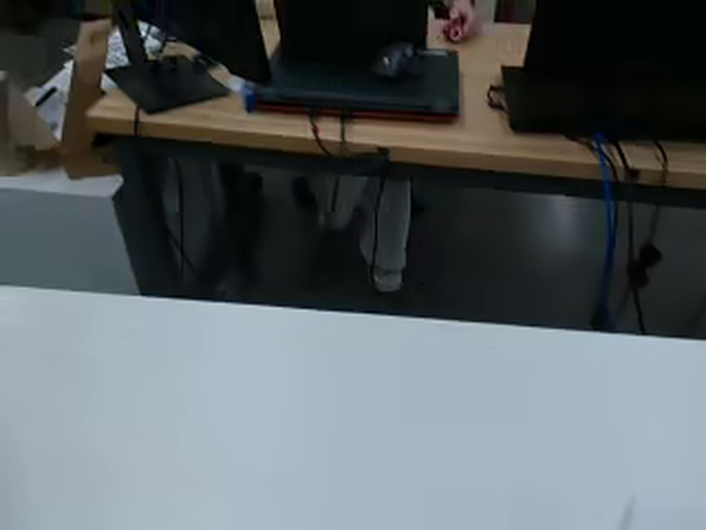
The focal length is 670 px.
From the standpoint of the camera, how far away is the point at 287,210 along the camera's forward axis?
228.3cm

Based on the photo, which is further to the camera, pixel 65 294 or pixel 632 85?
pixel 632 85

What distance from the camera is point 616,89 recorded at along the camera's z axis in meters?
1.13

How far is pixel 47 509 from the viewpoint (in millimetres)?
540

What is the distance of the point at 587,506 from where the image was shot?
1.801 ft

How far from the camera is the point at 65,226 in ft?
4.73

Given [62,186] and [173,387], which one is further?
[62,186]

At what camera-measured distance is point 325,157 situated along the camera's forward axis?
1190 mm

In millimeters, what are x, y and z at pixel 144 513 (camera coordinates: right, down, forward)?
(-169, 199, 539)

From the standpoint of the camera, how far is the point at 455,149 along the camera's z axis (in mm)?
1154

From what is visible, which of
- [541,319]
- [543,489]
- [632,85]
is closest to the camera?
[543,489]

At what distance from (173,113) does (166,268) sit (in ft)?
1.21

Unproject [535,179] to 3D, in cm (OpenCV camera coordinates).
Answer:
(31.2, -14.9, 117.2)

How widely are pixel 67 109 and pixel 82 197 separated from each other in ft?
0.59

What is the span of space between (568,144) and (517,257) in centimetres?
99.3

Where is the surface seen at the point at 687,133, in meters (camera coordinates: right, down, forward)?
(0.571, -0.227, 1.165)

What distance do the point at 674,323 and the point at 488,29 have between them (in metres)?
1.00

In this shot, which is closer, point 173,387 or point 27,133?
point 173,387

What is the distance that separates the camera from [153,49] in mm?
1347

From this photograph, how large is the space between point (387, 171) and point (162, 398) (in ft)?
2.24

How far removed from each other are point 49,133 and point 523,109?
96.6 centimetres

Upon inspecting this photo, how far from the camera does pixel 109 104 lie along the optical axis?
1233 mm

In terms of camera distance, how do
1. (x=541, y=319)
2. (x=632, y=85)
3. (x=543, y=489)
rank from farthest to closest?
(x=541, y=319) → (x=632, y=85) → (x=543, y=489)
